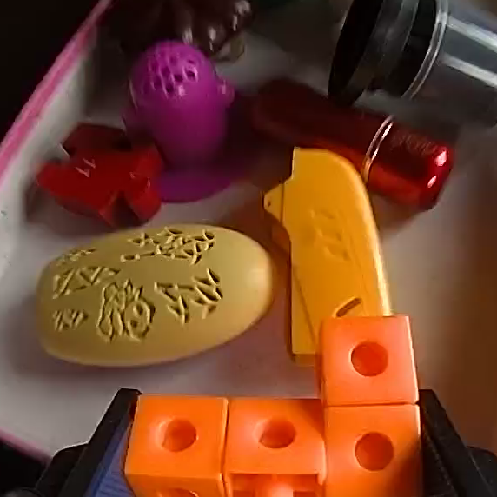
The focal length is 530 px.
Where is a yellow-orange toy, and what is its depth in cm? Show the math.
Pixel: (321, 208)
Opposite edges: (290, 258), (379, 241)
Span in pixels = √((379 − 290)² + (258 − 241)²) = 91 px
Real span ≈ 2.6 cm
Depth = focal length × real span ÷ span in pixels = 530 × 2.6 ÷ 91 = 15.1 cm
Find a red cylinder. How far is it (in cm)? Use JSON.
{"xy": [404, 164], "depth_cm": 16.4}
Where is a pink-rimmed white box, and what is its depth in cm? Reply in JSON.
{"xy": [476, 270], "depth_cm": 17.1}
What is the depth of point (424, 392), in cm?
11.0
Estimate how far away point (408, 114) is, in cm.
19.6
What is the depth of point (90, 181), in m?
0.181
